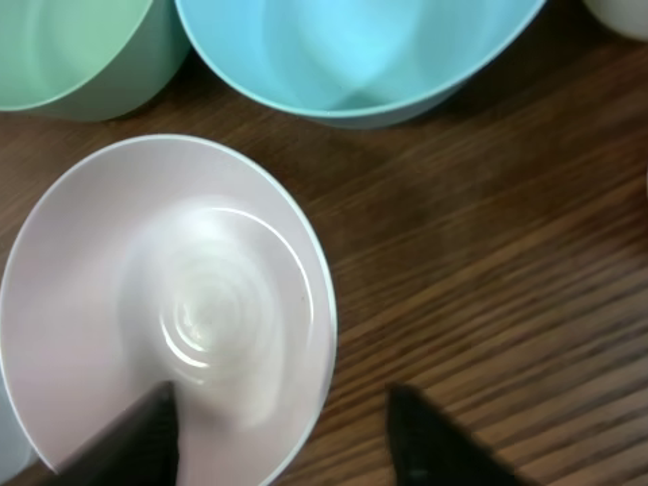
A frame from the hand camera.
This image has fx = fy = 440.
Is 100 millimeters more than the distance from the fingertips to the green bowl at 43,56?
No
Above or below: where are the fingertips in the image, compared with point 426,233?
Below
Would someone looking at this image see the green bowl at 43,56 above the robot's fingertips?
Yes
